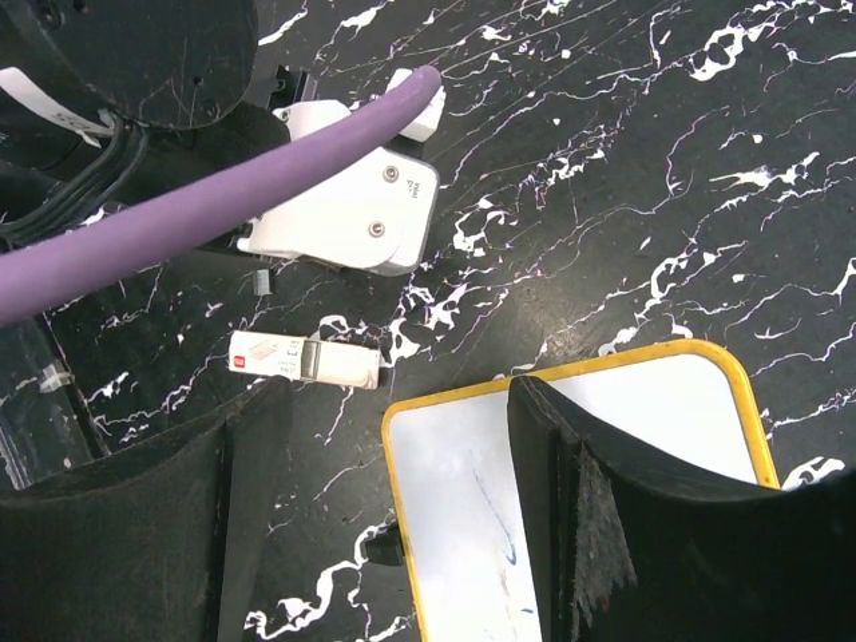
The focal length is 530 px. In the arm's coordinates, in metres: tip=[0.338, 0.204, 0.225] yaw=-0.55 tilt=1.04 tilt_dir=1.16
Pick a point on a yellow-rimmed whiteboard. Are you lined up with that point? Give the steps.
Yellow-rimmed whiteboard: at (678, 395)
Where the gripper would land if it went straight down: (463, 393)
Error right in the image ≈ 0.094 m
Error up in the image ≈ -0.002 m
Image right, in the arm's axes = (cos(yaw), sin(yaw)) = (cos(-0.55), sin(-0.55)) = (0.853, -0.523)
Image up, in the arm's axes = (-sin(yaw), cos(yaw)) = (0.523, 0.853)
Move = error right × image right + error up × image up = 0.094 × (0.853, -0.523) + (-0.002) × (0.523, 0.853) = (0.079, -0.051) m
New position = tip + move = (0.338, 0.204) + (0.079, -0.051) = (0.417, 0.153) m
Length of the move = √(0.079² + (-0.051)²) = 0.094 m
Lined up (within 0.02 m)? 0.094 ≥ 0.02, so no
